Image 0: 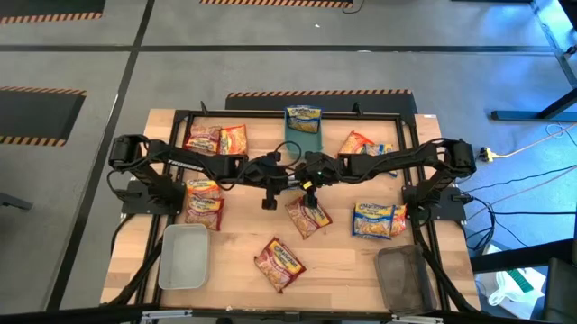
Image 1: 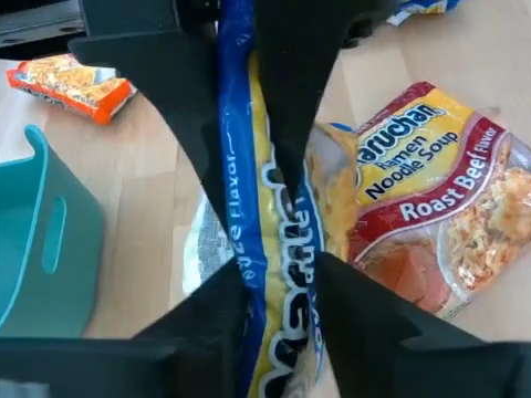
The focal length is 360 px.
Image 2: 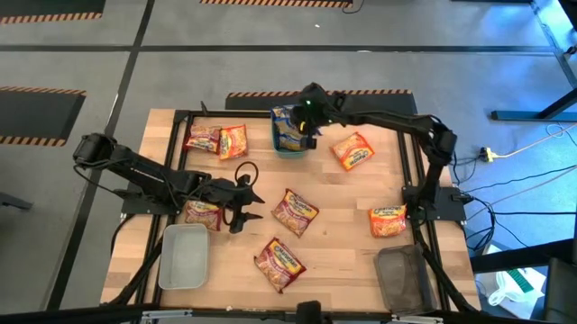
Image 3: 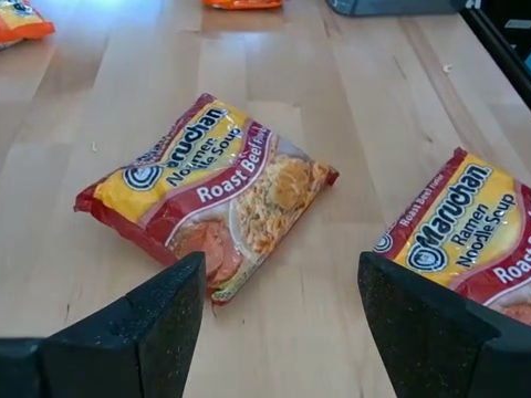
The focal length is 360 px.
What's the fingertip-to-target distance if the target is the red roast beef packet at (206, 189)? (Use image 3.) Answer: Roughly 4.7 inches.
